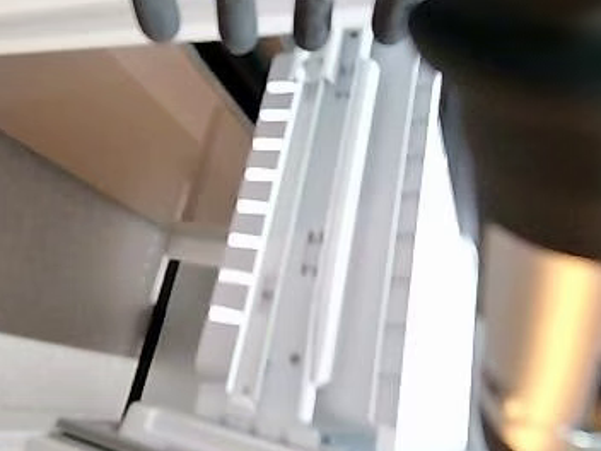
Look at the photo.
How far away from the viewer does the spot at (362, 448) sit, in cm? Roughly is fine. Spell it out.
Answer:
thirty-three centimetres
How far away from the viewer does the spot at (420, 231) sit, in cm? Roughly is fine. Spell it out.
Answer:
thirty-six centimetres
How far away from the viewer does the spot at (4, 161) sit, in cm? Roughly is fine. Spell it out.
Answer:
eighty-five centimetres
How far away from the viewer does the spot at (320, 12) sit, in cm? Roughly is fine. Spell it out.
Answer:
eighteen centimetres
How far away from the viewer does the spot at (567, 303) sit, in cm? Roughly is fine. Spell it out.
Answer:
eight centimetres
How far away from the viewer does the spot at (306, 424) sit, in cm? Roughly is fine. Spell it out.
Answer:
thirty-five centimetres
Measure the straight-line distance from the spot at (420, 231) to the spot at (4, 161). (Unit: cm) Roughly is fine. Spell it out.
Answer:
seventy-four centimetres
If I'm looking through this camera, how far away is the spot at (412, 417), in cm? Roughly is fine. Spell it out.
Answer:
thirty-five centimetres
